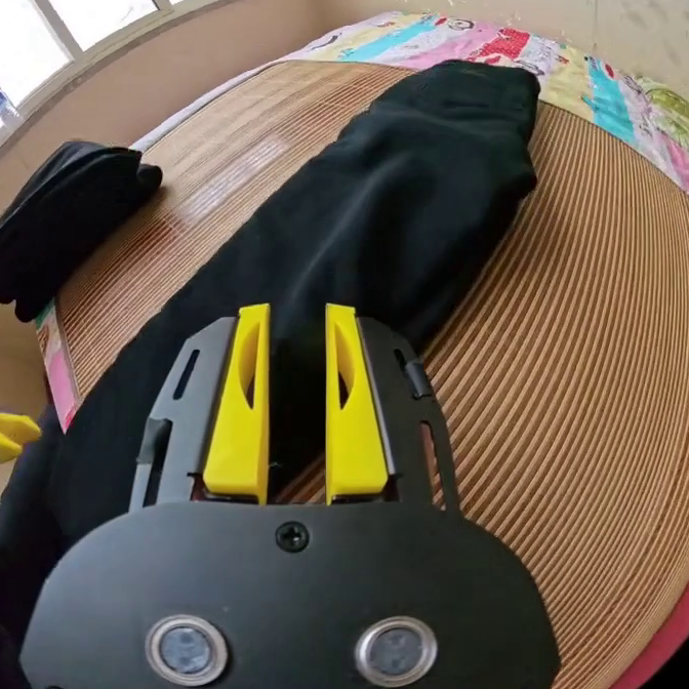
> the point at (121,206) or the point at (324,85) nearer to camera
The point at (121,206), I think.
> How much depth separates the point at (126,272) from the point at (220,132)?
Roughly 0.117 m farther from the camera.
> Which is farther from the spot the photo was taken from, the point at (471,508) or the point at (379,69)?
The point at (379,69) is the more distant one.
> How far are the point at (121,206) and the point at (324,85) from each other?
Approximately 0.457 m.
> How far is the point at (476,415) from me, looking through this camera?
The camera is 0.187 m from the point at (476,415).
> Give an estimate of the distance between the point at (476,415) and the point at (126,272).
That's roughly 0.413 m.
